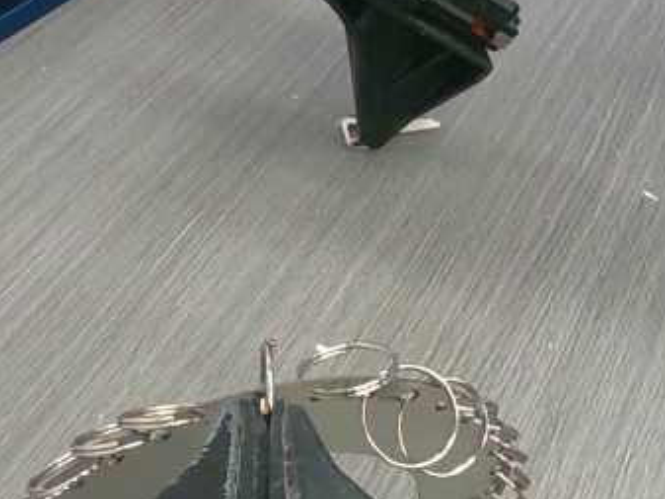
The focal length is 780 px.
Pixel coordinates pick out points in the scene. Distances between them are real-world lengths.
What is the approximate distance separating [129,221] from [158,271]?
3.7 centimetres

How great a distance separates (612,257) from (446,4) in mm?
138

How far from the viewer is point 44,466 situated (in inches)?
11.38

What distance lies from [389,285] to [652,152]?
165mm

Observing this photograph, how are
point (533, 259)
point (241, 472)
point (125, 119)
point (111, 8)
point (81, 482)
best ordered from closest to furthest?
point (241, 472) → point (81, 482) → point (533, 259) → point (125, 119) → point (111, 8)

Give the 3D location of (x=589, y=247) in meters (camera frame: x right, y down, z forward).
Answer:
(0.119, 0.000, 0.369)

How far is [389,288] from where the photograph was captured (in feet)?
1.153

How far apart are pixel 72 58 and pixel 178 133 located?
101mm

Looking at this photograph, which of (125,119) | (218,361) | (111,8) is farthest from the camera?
(111,8)

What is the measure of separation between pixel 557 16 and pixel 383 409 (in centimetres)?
30.4

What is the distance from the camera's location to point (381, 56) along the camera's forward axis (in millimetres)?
353

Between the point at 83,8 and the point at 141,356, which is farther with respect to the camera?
the point at 83,8

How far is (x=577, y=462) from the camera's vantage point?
294 millimetres

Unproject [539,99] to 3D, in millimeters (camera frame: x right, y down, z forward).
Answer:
(113, -81, 443)

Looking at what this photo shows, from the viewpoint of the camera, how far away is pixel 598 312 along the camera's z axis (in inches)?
13.51

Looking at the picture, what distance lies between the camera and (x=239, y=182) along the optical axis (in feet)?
1.301

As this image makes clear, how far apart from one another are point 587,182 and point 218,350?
0.204 m

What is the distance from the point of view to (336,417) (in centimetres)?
30.2

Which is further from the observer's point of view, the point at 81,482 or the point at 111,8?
the point at 111,8

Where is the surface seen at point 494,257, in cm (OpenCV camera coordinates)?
(7.4, 0.4, 36.4)

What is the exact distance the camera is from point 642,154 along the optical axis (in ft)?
1.356

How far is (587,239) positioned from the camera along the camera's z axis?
1.221ft

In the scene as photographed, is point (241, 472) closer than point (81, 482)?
Yes
